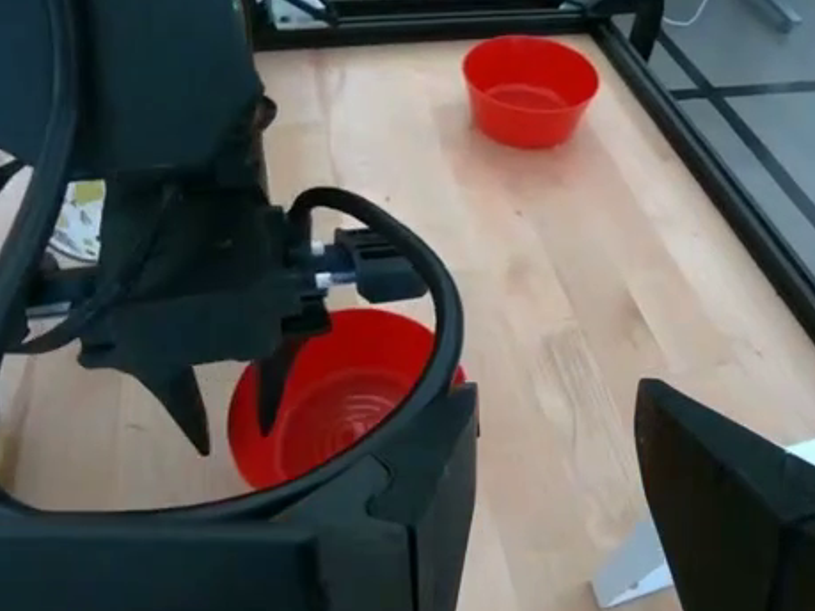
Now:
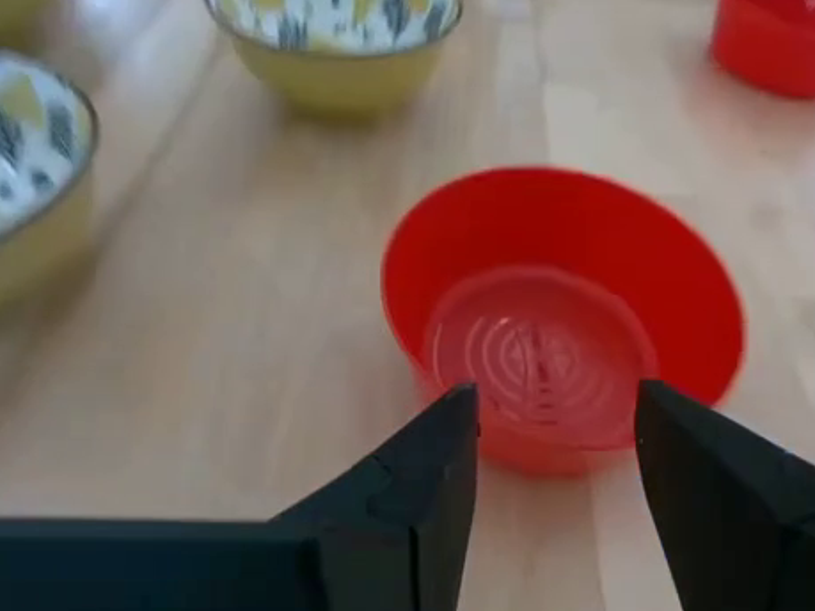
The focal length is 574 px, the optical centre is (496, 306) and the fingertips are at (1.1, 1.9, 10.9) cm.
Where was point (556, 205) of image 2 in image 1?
[347, 335]
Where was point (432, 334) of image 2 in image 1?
[272, 446]
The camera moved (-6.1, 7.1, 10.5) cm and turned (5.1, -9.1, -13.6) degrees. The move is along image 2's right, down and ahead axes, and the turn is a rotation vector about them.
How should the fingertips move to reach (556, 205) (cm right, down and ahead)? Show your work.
Same point in image 1: (347, 335)
Lens distortion: small
With the camera's turn undone = (347, 335) rotated by (-5.1, 9.1, 13.6) degrees = (431, 360)
Shift in y = 360 - 205 = 155 px
Pixels from centre = 360 - 306 = 54 px
Depth = (focal length * move down - pixels from centre * move ahead) / shift = (574 * 7.1 - 54 * 10.5) / 155 = (4075.4 - 567) / 155 = 3508.4 / 155 = 22.6 cm
Right of the camera = (x - centre x) * depth / focal length = (556 - 496) * 22.6 / 574 = 2.4 cm
Down from the camera = (y - centre y) * depth / focal length = (205 - 306) * 22.6 / 574 = -4.0 cm
From the fingertips = (right, down, depth) - fingertips = (2.4, -4.0, 22.6) - (1.1, 1.9, 10.9) = (1.3, -5.9, 11.7) cm
Between the fingers? no
